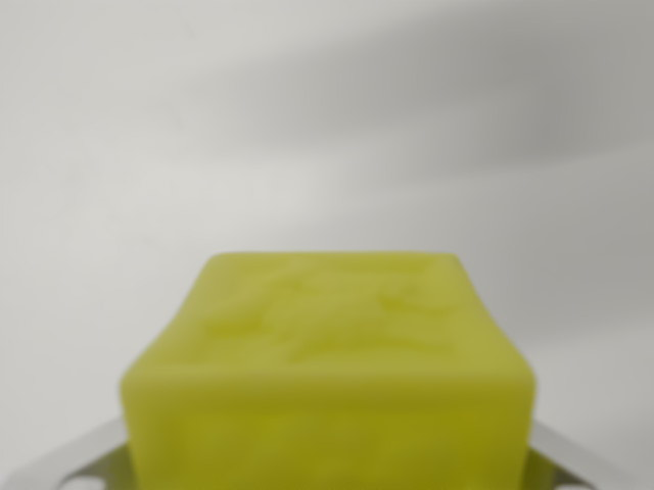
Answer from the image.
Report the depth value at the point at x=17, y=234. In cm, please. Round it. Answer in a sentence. The point at x=17, y=234 sits 32 centimeters from the camera.
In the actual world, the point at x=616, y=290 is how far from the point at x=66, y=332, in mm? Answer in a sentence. As the crow flies, the point at x=616, y=290 to the point at x=66, y=332 is 351 millimeters.
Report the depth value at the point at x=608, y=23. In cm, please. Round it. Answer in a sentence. The point at x=608, y=23 has a depth from the camera of 28 centimeters.
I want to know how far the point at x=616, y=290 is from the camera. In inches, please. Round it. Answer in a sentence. Relative to the camera, the point at x=616, y=290 sits at a depth of 13 inches.
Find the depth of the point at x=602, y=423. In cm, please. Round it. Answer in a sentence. The point at x=602, y=423 has a depth from the camera of 35 centimeters.
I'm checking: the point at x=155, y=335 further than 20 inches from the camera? no
